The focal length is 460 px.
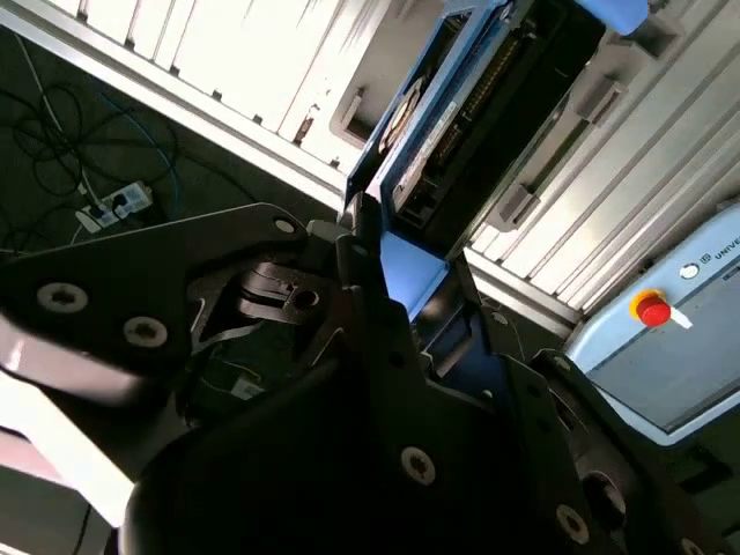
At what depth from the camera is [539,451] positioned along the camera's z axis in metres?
0.080

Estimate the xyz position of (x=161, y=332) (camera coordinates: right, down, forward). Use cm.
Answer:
(-3.2, 0.9, 7.0)

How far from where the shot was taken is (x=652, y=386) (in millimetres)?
528

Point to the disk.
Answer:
[401,117]

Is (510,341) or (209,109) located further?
(209,109)

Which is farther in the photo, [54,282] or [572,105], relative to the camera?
[572,105]

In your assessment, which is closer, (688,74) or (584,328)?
(688,74)

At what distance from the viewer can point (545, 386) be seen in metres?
0.099

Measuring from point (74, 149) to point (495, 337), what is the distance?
1.480 meters

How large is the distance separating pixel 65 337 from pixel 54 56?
4.735 ft

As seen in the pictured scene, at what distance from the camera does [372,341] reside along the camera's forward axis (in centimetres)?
8.5

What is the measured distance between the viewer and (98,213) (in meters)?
1.333

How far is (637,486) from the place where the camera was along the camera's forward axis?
0.092m

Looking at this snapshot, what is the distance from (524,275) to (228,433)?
1.536 ft

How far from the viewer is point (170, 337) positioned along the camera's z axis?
70mm

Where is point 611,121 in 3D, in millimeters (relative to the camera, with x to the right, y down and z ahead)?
(220, -139, 412)

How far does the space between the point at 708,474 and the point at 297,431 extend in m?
2.400

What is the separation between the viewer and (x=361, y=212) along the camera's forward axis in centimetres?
13.8
